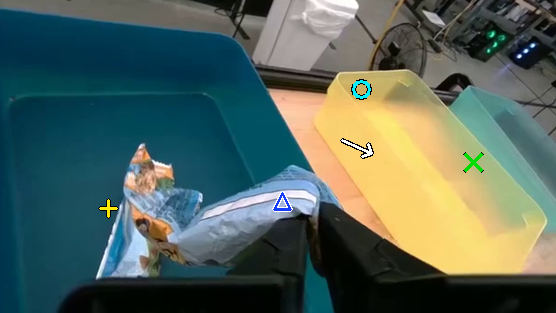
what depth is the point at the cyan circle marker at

approximately 39.3 cm

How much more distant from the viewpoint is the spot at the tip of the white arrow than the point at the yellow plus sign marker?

approximately 9.8 cm

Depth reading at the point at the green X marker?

approximately 40.1 cm

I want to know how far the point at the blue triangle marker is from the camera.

approximately 9.6 cm

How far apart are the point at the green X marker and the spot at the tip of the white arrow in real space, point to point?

approximately 19.2 cm

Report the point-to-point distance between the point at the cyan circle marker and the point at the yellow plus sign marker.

approximately 32.0 cm

